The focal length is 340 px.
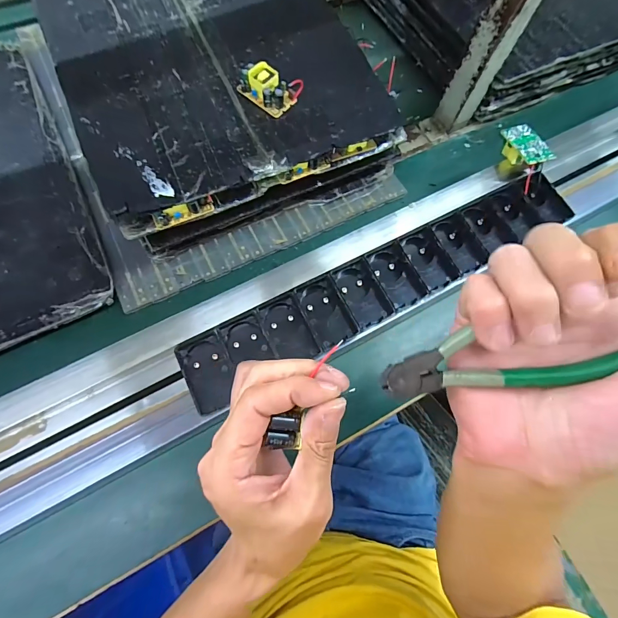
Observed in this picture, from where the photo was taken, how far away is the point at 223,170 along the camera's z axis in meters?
0.361

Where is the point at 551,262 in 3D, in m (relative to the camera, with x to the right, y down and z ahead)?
(0.109, -0.021, 0.153)

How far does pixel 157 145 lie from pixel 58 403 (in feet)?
0.914

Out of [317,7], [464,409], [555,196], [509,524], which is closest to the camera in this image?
[464,409]

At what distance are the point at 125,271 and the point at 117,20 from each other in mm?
313

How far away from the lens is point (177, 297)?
1.377ft

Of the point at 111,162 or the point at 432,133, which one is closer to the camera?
the point at 111,162

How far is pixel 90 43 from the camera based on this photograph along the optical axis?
410 mm

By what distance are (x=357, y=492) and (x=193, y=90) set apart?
543 mm

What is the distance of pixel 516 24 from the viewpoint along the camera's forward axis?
384 millimetres

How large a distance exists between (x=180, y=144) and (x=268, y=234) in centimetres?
14.0

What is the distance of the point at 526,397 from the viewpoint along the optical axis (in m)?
0.176

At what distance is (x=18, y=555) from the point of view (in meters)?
0.338

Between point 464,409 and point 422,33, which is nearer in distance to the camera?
point 464,409

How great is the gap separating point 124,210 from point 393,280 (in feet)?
0.957

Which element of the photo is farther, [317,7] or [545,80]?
[545,80]

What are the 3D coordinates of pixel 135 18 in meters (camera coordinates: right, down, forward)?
(-0.218, -0.366, 0.426)

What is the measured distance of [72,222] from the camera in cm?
42.2

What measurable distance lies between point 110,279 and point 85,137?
15.5 centimetres

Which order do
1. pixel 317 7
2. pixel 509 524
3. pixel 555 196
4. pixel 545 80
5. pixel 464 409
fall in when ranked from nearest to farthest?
pixel 464 409
pixel 509 524
pixel 555 196
pixel 317 7
pixel 545 80

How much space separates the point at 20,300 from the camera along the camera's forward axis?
384 millimetres

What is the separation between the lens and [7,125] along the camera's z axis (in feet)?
1.502

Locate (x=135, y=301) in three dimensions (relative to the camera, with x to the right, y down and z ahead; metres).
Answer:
(-0.208, -0.009, 0.406)
